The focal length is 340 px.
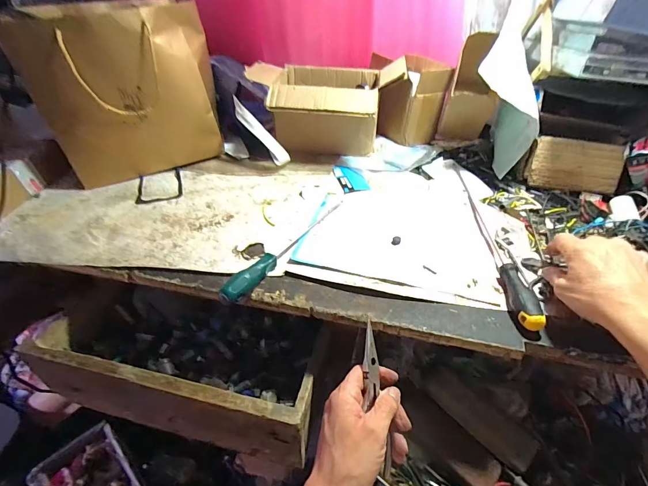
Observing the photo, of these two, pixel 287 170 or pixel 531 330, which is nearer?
pixel 531 330

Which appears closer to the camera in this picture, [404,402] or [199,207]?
[404,402]

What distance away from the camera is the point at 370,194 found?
629 millimetres

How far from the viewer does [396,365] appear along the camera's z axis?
0.514 m

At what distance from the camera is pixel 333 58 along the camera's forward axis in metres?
0.814

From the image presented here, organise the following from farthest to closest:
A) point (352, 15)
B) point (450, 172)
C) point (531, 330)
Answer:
point (352, 15) > point (450, 172) > point (531, 330)

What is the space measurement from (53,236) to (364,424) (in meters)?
0.528

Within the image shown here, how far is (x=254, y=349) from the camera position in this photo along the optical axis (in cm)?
51.1

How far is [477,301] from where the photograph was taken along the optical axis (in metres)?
0.435

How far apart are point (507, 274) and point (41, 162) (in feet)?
2.660

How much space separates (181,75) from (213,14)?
30.2 cm

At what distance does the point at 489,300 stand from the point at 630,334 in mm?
149

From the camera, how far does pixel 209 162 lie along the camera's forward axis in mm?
719

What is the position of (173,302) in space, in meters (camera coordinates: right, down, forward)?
(-0.242, 0.095, 0.548)

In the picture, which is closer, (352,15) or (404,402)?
(404,402)

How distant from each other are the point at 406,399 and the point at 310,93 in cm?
55.3

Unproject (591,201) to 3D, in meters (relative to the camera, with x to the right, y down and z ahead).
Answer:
(0.456, -0.071, 0.581)

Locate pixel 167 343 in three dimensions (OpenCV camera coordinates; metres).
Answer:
(-0.233, 0.150, 0.508)

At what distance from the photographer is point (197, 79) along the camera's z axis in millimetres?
631

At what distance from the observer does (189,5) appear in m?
0.595

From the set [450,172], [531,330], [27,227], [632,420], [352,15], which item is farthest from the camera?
[352,15]

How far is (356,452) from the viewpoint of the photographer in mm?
315

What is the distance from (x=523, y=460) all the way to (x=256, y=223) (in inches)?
19.34
